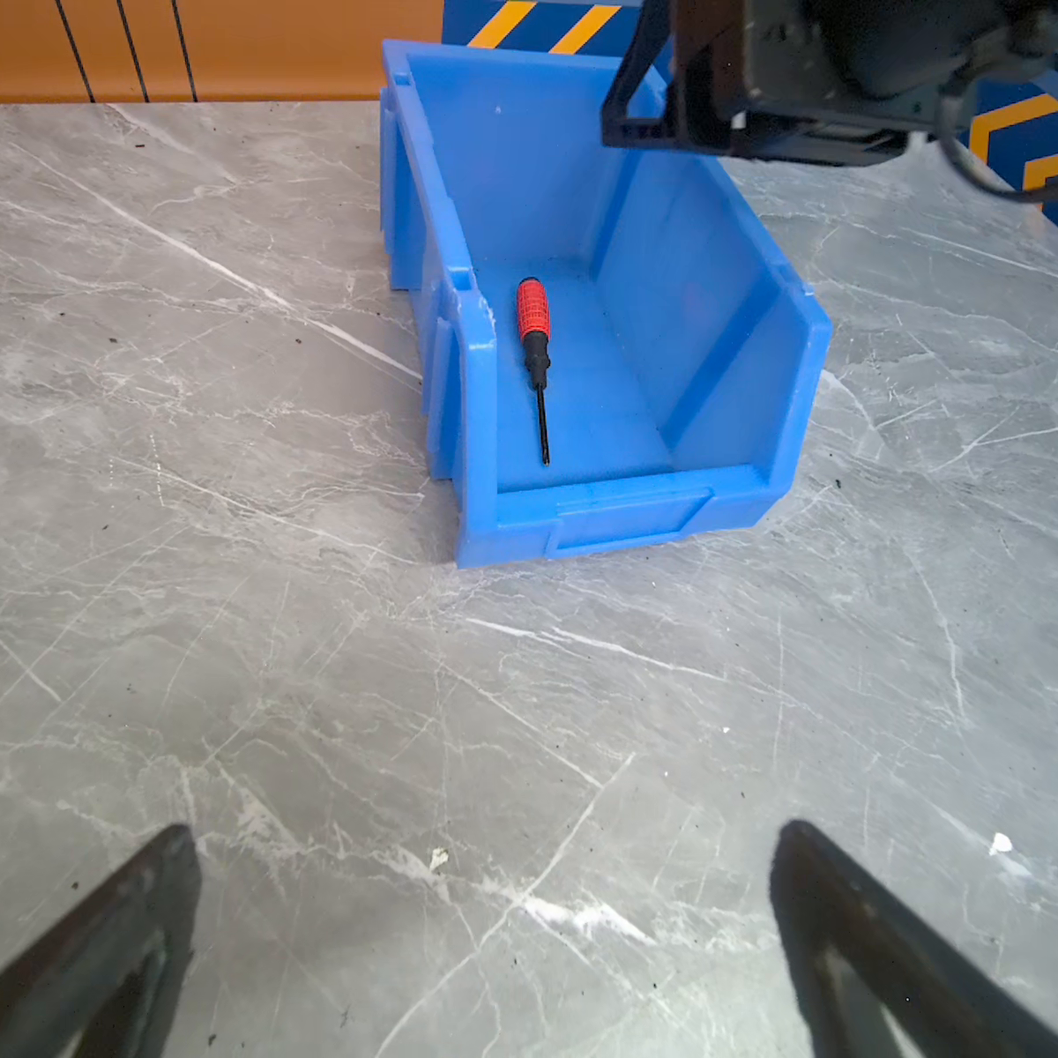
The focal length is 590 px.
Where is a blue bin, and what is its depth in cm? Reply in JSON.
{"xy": [690, 324], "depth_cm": 30.2}
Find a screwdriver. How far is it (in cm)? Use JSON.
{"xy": [532, 295], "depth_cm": 36.1}
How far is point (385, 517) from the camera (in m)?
0.297
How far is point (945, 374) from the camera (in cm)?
42.6
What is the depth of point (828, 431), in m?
0.375
